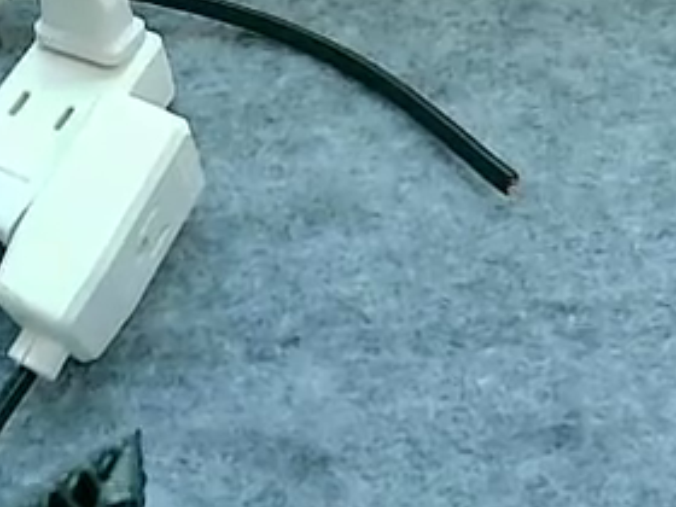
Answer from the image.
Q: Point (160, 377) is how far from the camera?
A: Estimated at 21.2 centimeters.
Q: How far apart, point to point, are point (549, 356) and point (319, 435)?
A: Approximately 4.6 centimeters.
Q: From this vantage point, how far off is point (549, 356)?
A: 21.2 centimeters.
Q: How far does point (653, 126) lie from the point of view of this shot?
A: Looks like 24.4 centimeters.
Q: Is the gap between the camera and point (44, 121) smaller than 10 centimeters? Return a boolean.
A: False
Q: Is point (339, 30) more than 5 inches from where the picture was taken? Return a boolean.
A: True
